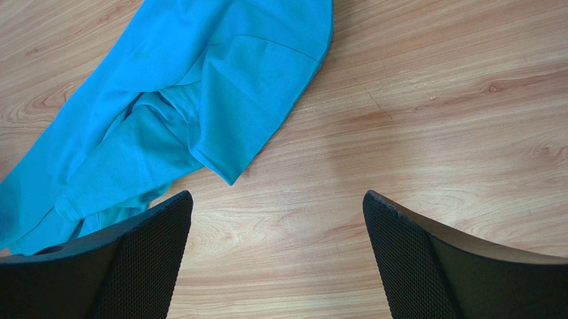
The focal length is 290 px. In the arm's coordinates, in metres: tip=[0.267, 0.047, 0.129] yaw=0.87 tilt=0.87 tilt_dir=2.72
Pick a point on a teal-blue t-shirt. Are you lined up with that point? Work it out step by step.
Teal-blue t-shirt: pixel (200, 93)
Spot straight below the gripper: (321, 170)
Gap right in the picture ≈ -0.115 m
Gap up in the picture ≈ 0.073 m
Picture right, in the arm's axes = (cos(yaw), sin(yaw)) = (cos(0.87), sin(0.87)) = (0.645, 0.764)
Picture up, in the arm's axes = (-sin(yaw), cos(yaw)) = (-0.764, 0.645)
Move = gap right × picture right + gap up × picture up = -0.115 × (0.645, 0.764) + 0.073 × (-0.764, 0.645) = (-0.130, -0.041) m
New position = tip + move = (0.267, 0.047) + (-0.130, -0.041) = (0.137, 0.006) m
Length of the move = √((-0.130)² + (-0.041)²) = 0.136 m
Lined up (within 0.02 m)? 0.136 ≥ 0.02, so no
